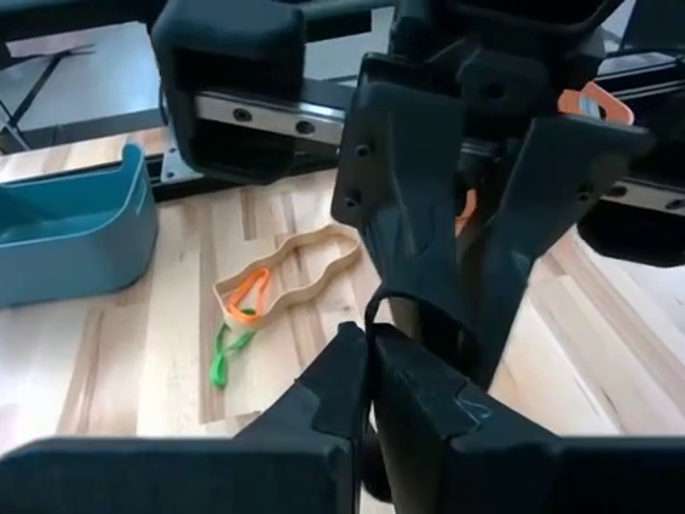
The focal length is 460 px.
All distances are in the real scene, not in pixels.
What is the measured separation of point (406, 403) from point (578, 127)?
89 millimetres

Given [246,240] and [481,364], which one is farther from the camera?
[246,240]

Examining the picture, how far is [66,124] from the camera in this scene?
2.59 meters

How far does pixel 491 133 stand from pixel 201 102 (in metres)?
0.09

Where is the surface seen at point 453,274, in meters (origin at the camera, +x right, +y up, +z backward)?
(0.027, -0.004, -0.115)

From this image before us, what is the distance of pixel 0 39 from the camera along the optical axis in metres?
0.71

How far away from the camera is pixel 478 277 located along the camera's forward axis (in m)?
0.12

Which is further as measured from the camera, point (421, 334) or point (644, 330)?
point (644, 330)

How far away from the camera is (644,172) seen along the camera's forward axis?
5.75 inches

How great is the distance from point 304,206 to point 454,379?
0.42 m

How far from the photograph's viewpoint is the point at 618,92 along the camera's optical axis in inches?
22.53

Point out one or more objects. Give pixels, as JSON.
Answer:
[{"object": "thin black rubber band", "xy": [376, 303]}]

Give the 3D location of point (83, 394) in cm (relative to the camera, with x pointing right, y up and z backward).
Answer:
(-19.5, -10.3, -33.7)

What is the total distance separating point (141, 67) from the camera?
3142mm

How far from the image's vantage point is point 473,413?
0.07 m

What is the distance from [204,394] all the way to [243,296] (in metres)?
0.09

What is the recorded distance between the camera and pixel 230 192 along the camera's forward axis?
511mm

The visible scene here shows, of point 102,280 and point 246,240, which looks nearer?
point 102,280
